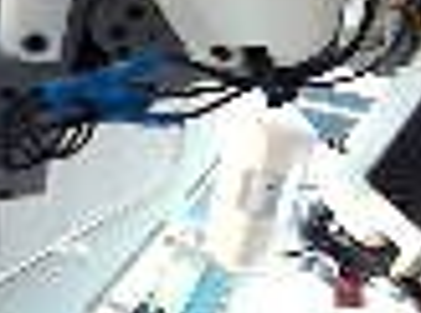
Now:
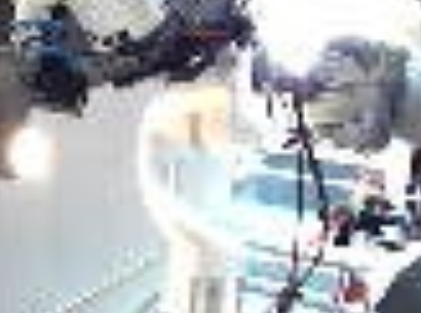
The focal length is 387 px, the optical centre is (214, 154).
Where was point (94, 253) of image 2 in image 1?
[104, 177]
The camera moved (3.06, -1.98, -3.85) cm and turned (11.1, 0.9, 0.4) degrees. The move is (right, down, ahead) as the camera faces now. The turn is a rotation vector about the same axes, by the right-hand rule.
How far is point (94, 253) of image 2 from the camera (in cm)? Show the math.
Match in image 1: (104, 177)
Lens distortion: too large to triangulate
Depth ~ 286.0 cm
